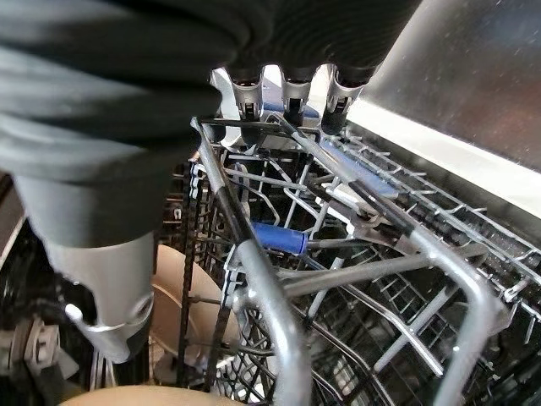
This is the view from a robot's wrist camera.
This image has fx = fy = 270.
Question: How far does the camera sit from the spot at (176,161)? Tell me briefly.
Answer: I'd say 63 mm.

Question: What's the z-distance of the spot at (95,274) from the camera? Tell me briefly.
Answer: 90 mm, roughly.

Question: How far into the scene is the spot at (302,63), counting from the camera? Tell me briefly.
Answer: About 85 mm.

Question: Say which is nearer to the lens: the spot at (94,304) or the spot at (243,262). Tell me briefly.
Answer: That's the spot at (243,262).

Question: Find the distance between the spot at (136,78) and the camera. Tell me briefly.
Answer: Close to 51 mm.

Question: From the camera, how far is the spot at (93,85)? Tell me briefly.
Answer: Maybe 52 mm.

